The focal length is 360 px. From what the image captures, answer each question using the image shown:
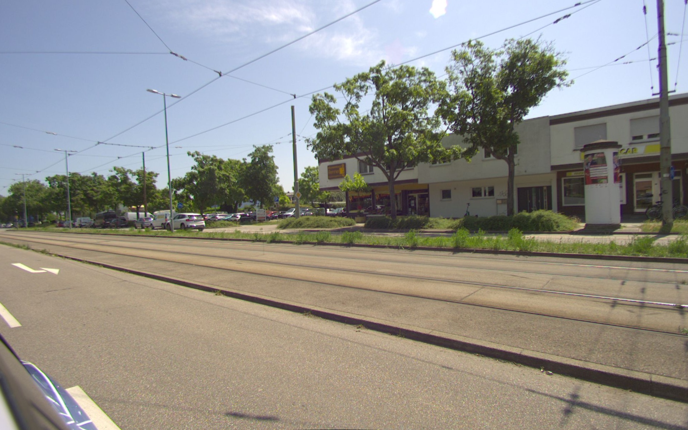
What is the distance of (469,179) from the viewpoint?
1102 inches

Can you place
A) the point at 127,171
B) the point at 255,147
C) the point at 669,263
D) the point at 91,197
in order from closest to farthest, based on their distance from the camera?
the point at 669,263 → the point at 255,147 → the point at 127,171 → the point at 91,197

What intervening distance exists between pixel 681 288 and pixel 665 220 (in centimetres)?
1806

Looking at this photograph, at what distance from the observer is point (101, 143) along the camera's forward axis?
19.6 meters

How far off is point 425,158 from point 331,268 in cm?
1561

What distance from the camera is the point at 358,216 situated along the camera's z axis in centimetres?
3260

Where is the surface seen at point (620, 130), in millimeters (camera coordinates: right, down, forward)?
(17251, -4982, 21901)

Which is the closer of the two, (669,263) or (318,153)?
(669,263)

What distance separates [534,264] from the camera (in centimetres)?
844

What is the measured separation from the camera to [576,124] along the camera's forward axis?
2337 centimetres

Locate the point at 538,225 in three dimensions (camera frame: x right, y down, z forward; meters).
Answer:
(10.15, 0.61, 18.17)

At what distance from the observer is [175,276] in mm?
8973

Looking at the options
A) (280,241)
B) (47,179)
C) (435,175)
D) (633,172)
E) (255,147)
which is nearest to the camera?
(280,241)

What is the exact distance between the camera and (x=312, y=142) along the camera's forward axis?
25638mm

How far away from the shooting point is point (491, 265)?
27.6 feet

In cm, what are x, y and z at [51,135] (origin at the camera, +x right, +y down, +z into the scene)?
(-1429, -380, 1779)

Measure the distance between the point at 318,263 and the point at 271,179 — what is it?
1401 inches

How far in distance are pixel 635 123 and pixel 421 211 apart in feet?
52.4

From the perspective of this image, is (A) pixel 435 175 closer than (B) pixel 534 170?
No

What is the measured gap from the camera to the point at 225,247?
16.5 metres

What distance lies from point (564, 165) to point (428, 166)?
9.84 m

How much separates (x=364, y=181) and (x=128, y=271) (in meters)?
26.3
